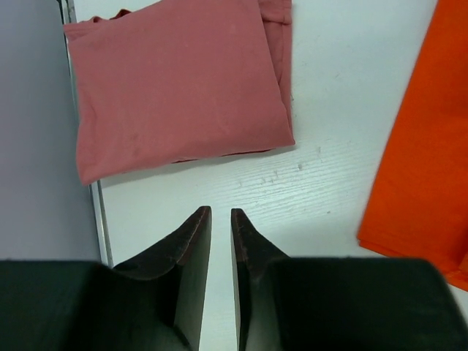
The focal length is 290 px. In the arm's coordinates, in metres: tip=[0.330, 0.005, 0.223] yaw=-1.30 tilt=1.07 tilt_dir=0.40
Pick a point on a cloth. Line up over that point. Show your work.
Cloth: pixel (184, 80)
Going straight down, the gripper lands at: (266, 222)
Offset right in the image ≈ -0.084 m
Offset up in the image ≈ 0.161 m
Image right, in the arm's axes = (cos(yaw), sin(yaw)) = (cos(-1.30), sin(-1.30)) = (0.267, -0.964)
Image up, in the arm's axes = (-sin(yaw), cos(yaw)) = (0.964, 0.267)
Move = offset right * image right + offset up * image up = -0.084 * (0.267, -0.964) + 0.161 * (0.964, 0.267) = (0.133, 0.124) m
Target = tip + move = (0.330, 0.005) + (0.133, 0.124) = (0.463, 0.129) m
Distance to move = sqrt(0.133^2 + 0.124^2) = 0.182 m
Lined up to begin with (within 0.02 m)? 0.182 >= 0.02, so no
